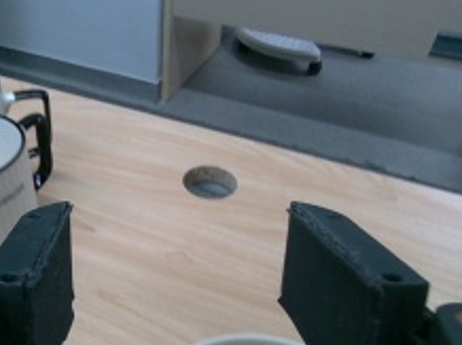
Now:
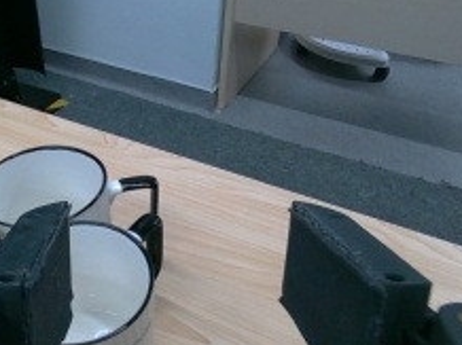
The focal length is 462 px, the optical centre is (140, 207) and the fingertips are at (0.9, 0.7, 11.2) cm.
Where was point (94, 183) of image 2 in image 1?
out of view
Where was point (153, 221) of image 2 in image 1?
[38, 118]
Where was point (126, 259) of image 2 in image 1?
[2, 134]
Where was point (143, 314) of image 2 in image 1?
[12, 168]
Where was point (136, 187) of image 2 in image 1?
[29, 96]
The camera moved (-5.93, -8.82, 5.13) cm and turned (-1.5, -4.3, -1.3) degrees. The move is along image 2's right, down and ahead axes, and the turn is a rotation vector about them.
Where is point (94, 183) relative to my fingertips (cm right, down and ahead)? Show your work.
In image 1: out of view, so can't triangulate
Estimated depth ~ 32.6 cm
Right of the camera = (x - centre x) * depth / focal length = (94 - 140) * 32.6 / 462 = -3.2 cm
Down from the camera = (y - centre y) * depth / focal length = (183 - 207) * 32.6 / 462 = -1.7 cm
Offset = (right, down, depth) - fingertips = (-3.2, -1.7, 32.6) - (0.9, 0.7, 11.2) = (-4.1, -2.4, 21.4) cm
Between the fingers? no
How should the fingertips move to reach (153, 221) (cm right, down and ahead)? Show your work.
In image 1: (38, 118)
Lens distortion: small
With the camera's turn undone = (38, 118) rotated by (1.5, 4.3, 1.3) degrees = (76, 105)
Shift in y = 105 - 221 = -116 px
Pixels from centre = 105 - 207 = -102 px
Depth = (focal length * move down - pixels from centre * move ahead) / shift = (462 * (-8.82) - (-102) * 5.13) / (-116) = (-4074.84 - (-523.26)) / (-116) = -3551.58 / (-116) = 30.6 cm
Right of the camera = (x - centre x) * depth / focal length = (153 - 140) * 30.6 / 462 = 0.9 cm
Down from the camera = (y - centre y) * depth / focal length = (221 - 207) * 30.6 / 462 = 0.9 cm
Offset = (right, down, depth) - fingertips = (0.9, 0.9, 30.6) - (0.9, 0.7, 11.2) = (0.0, 0.2, 19.4) cm
Between the fingers? no
